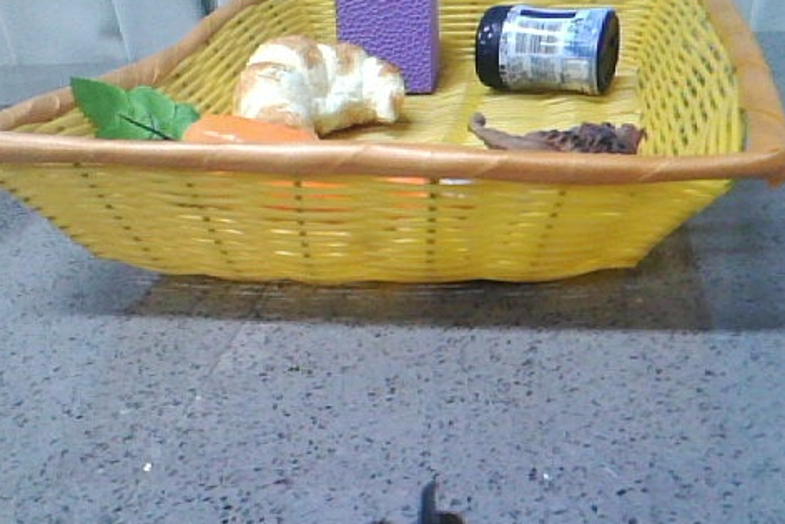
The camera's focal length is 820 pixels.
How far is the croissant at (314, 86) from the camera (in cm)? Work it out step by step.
Real size ≈ 9.2 cm
Opposite edges: (238, 76), (403, 98)
Apparent size = √((403 - 238)² + (98 - 76)²) = 166 px
Distance from the camera = focal length · real size / apparent size = 820 · 9.2 / 166 = 45.4 cm
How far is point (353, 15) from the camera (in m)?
0.505
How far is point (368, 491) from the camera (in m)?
0.225
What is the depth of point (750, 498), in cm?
21.3
